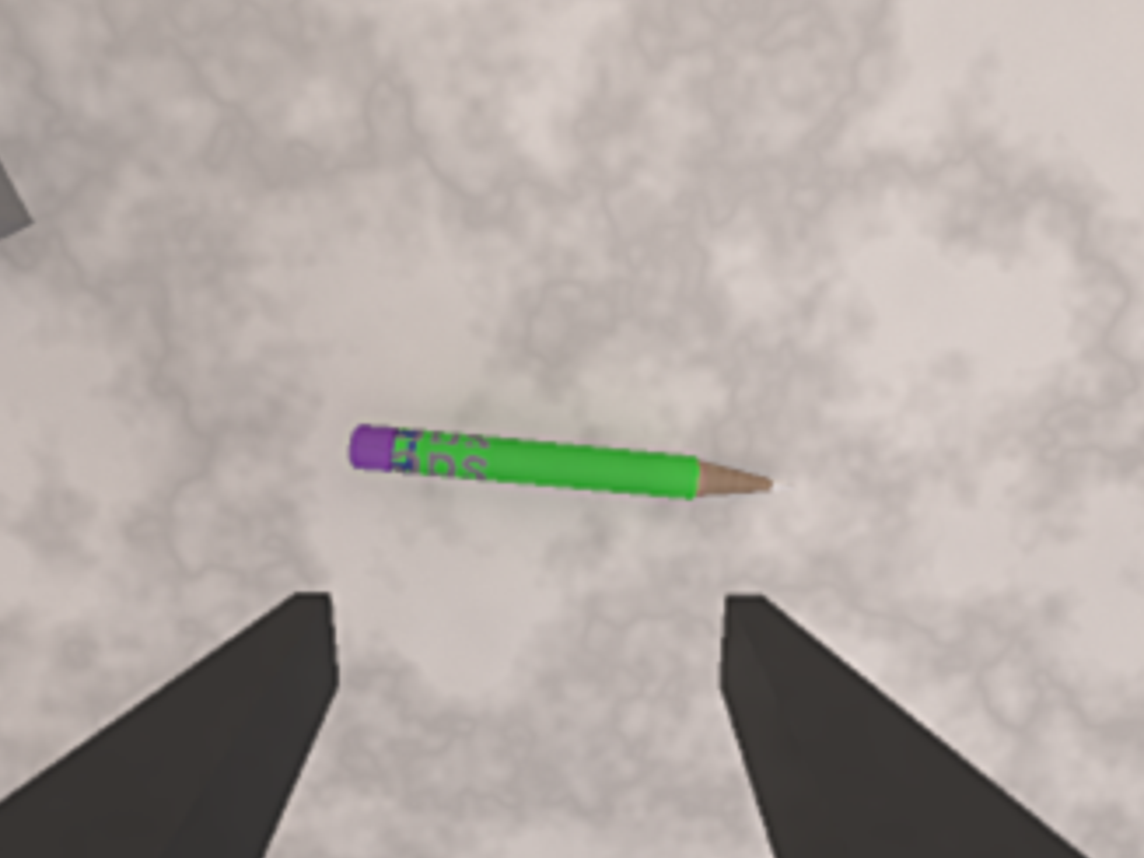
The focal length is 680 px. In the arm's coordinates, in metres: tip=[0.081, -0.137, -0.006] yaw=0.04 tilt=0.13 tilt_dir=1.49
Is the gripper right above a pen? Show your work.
Pen: at (547, 464)
Going straight down, the gripper lands at: (534, 547)
Gap right in the image: about 0.003 m
Gap up in the image: about 0.021 m
Image right, in the arm's axes = (cos(yaw), sin(yaw)) = (cos(0.04), sin(0.04)) = (0.999, 0.040)
Image up, in the arm's axes = (-sin(yaw), cos(yaw)) = (-0.040, 0.999)
Move = gap right * image right + gap up * image up = 0.003 * (0.999, 0.040) + 0.021 * (-0.040, 0.999) = (0.002, 0.021) m
New position = tip + move = (0.081, -0.137) + (0.002, 0.021) = (0.083, -0.116) m
Distance to move = sqrt(0.002^2 + 0.021^2) = 0.021 m
Lined up (within 0.02 m)? 0.021 >= 0.02, so no
